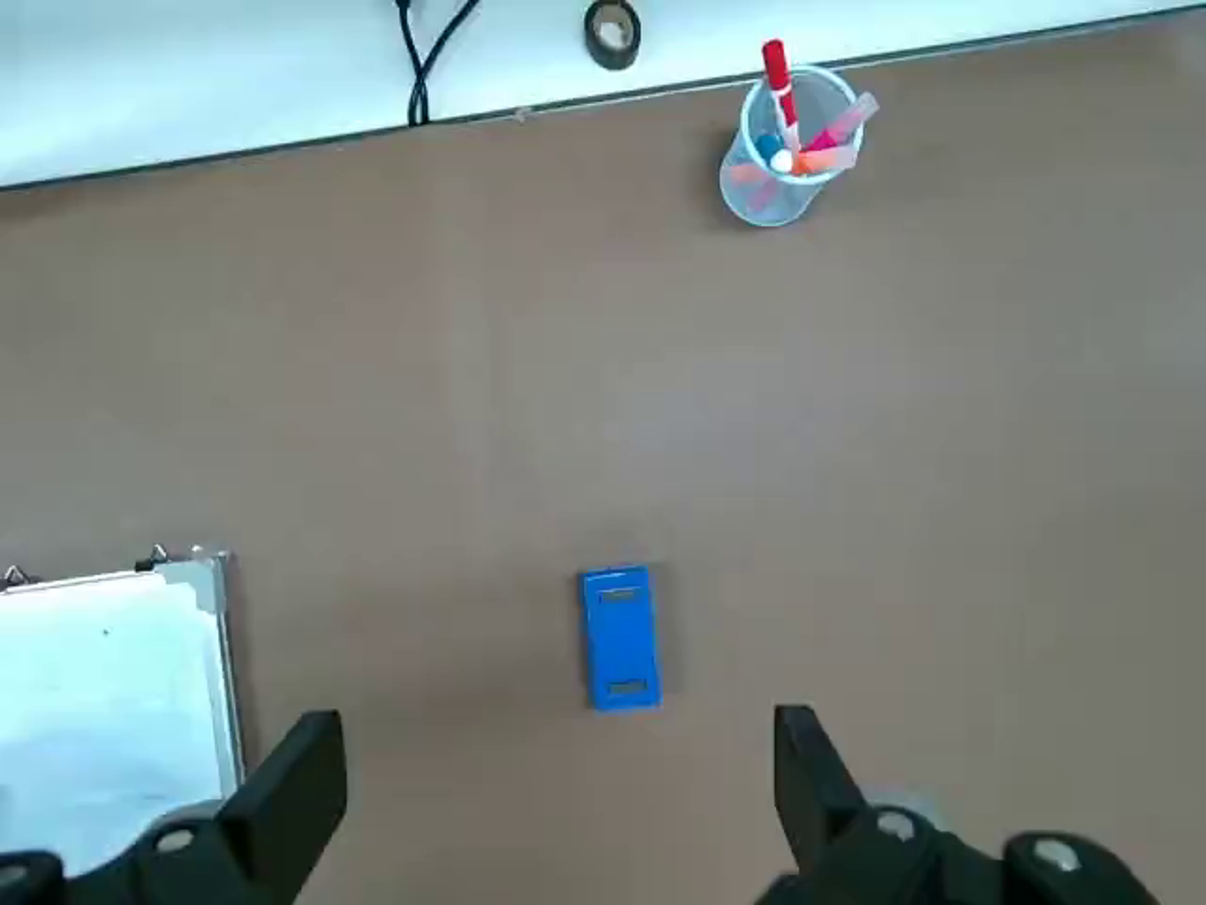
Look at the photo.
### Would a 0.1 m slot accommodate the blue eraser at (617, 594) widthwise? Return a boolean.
true

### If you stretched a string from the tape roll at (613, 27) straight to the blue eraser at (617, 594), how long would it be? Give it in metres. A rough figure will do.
0.48

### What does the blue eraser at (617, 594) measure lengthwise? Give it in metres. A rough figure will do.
0.11

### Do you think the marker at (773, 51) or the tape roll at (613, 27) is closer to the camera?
marker

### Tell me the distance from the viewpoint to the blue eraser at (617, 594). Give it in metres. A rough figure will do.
0.57

